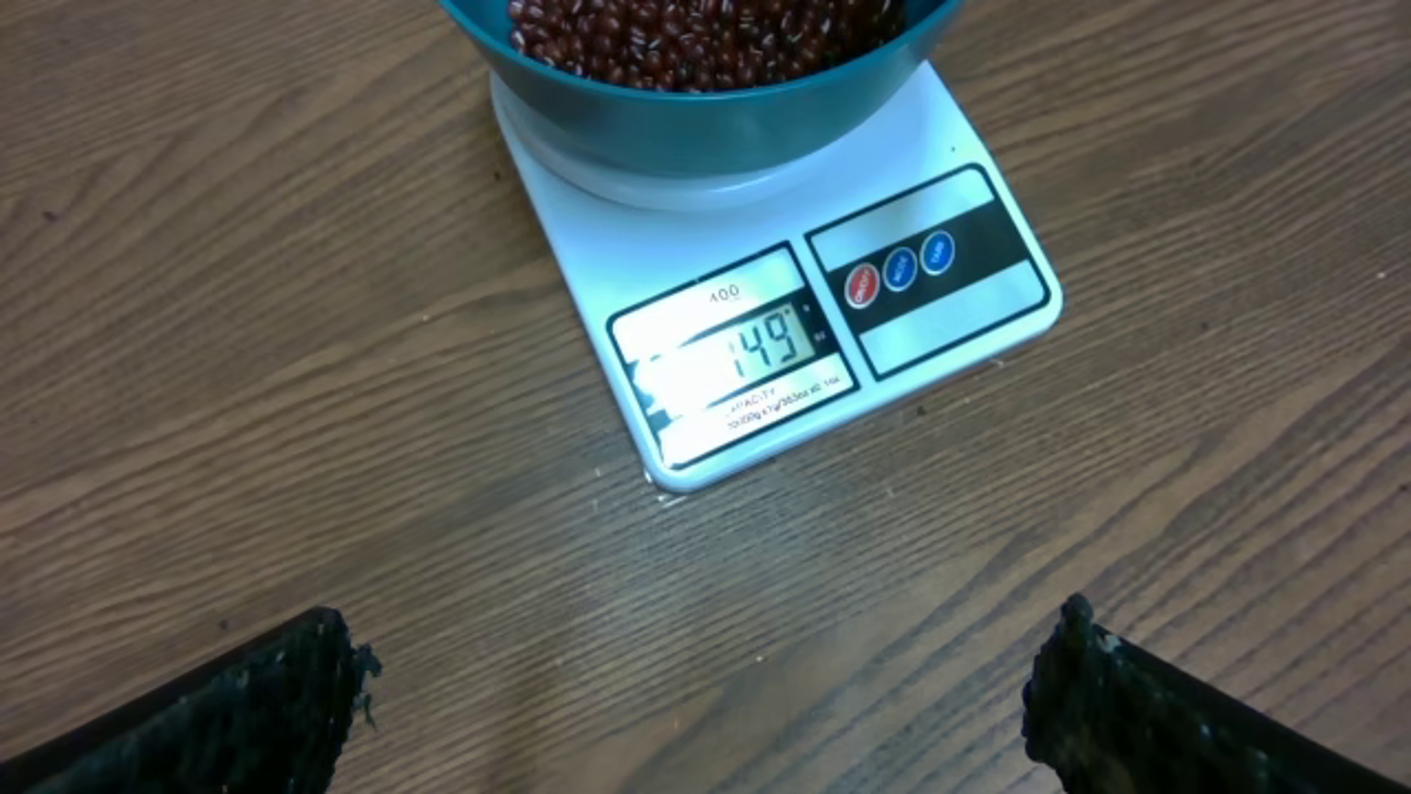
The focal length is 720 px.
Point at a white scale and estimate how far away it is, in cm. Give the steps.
Pixel: (796, 287)
Endpoints: (571, 294), (968, 125)
Size in pixels = √((968 - 571)² + (294 - 125)²) = 431 px
Real size ≈ 15.1 cm
Depth = focal length · real size / size in pixels = 720 · 15.1 / 431 = 25.2 cm
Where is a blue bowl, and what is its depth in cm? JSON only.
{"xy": [658, 133], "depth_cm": 18.1}
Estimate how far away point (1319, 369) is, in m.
0.245
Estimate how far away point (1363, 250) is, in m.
0.257
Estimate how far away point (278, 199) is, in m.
0.276
